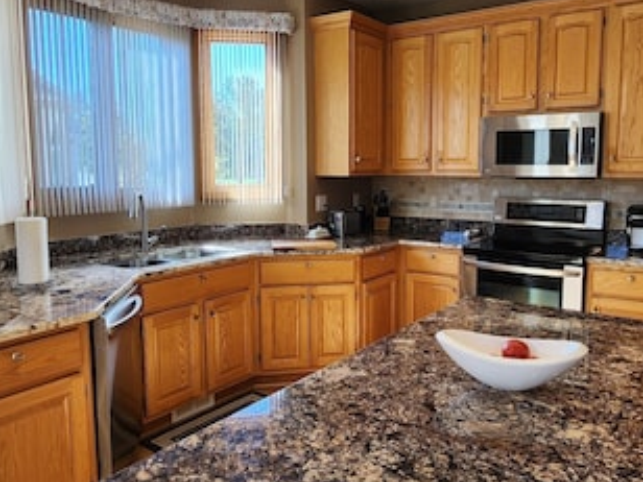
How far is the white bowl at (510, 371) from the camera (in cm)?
122.1
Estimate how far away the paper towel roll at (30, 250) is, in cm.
237.7
